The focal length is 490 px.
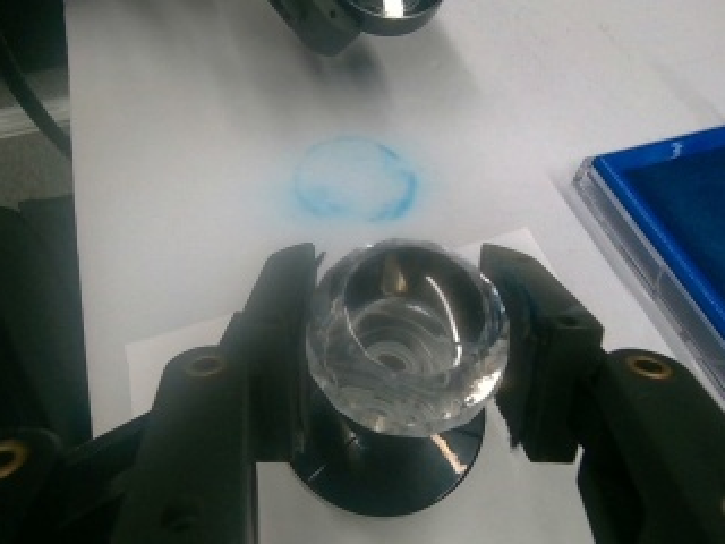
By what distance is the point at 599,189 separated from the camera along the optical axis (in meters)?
0.186

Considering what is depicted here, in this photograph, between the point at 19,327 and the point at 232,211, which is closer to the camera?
the point at 232,211

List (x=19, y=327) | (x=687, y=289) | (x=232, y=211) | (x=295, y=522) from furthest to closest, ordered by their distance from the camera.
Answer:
(x=19, y=327) > (x=232, y=211) > (x=687, y=289) > (x=295, y=522)

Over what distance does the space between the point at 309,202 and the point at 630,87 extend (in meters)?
0.165

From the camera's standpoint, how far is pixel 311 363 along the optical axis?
0.280 ft

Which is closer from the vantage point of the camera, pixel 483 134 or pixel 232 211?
pixel 232 211

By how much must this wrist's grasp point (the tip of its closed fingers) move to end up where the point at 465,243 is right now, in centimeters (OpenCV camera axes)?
(3.1, -1.7, 7.1)

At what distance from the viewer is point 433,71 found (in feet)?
0.764

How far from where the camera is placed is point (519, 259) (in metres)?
0.097

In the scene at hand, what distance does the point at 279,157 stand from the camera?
20.2cm

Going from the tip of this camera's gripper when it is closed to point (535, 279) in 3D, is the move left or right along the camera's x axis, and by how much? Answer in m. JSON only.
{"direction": "right", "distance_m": 0.024}

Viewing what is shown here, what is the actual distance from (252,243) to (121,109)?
0.095m

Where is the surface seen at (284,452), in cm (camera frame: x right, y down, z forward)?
(-1.3, 3.0, 8.1)

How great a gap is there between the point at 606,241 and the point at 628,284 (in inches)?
0.74

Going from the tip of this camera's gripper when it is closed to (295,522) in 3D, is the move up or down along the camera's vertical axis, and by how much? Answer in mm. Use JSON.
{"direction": "down", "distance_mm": 62}

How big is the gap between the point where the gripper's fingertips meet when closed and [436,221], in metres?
0.083

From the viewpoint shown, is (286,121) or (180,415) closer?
(180,415)

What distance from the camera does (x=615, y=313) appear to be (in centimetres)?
17.1

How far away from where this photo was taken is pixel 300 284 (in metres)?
0.090

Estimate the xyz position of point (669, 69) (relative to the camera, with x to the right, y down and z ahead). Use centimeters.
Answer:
(15.0, -9.9, 24.1)

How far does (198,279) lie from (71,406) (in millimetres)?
86

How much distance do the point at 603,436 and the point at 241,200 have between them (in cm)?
15.3

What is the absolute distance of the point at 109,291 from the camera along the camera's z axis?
168mm

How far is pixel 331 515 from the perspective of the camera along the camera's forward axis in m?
0.135

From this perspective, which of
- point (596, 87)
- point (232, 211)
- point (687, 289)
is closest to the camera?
point (687, 289)

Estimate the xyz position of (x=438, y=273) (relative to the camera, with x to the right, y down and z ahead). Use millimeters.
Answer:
(14, 0, 90)

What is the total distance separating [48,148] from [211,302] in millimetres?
1137
